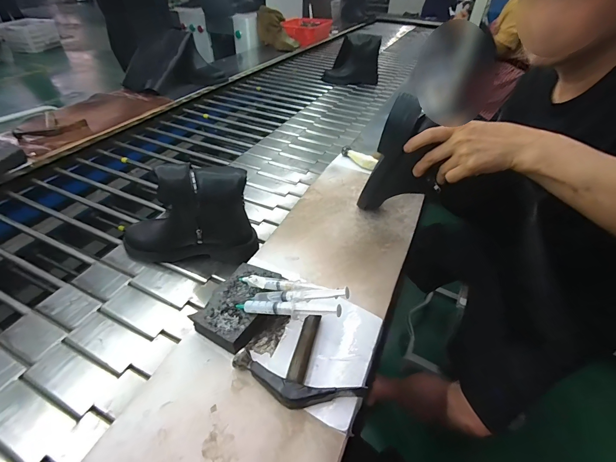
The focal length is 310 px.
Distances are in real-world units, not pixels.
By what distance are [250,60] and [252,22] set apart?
0.21 m

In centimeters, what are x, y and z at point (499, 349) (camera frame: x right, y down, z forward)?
(45.1, 28.0, 74.2)

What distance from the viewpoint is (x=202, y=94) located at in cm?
134.6

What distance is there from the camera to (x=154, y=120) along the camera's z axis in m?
1.13

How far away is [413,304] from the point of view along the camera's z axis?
1322 millimetres

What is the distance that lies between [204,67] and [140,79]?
26.2 cm

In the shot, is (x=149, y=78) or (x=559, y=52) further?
(x=149, y=78)

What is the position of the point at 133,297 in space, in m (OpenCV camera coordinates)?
(-0.314, 0.120, 0.565)

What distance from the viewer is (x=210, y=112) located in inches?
49.57

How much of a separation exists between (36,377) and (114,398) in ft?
0.41

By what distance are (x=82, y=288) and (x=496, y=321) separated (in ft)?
2.83

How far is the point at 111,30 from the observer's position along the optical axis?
1.53 metres

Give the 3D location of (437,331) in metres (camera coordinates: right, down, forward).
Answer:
(0.528, 0.411, 1.283)

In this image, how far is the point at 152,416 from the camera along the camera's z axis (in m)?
0.37

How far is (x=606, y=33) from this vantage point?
49.6cm

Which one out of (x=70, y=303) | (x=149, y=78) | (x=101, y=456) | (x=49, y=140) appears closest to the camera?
(x=101, y=456)

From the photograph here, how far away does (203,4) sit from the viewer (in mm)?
1739

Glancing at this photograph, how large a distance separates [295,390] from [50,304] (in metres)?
0.47

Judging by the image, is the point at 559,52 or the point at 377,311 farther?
the point at 559,52

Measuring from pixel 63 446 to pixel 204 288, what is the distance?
0.905 feet

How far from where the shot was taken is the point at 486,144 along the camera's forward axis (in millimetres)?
431

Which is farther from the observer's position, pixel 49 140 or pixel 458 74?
pixel 458 74

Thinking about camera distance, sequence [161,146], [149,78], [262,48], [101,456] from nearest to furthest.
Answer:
1. [101,456]
2. [161,146]
3. [149,78]
4. [262,48]
